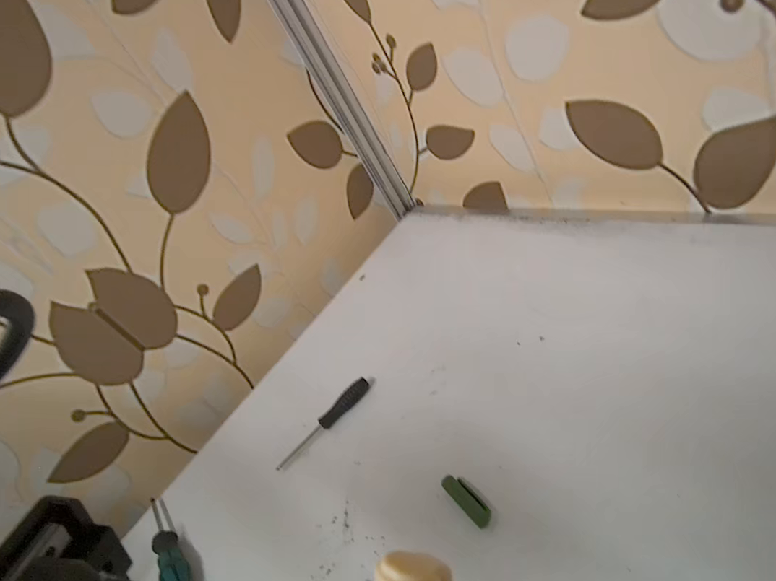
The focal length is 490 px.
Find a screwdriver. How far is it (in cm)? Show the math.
Pixel: (352, 395)
Edge pixels: (277, 470), (368, 379)
Size in pixels = √((368 - 277)² + (470 - 379)²) = 129 px
Physical size ≈ 15.0 cm
Distance from the camera = focal length × physical size / size in pixels = 490 × 15.0 / 129 = 57.0 cm
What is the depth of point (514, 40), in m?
0.524
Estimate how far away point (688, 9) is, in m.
0.401
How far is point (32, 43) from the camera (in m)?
0.558
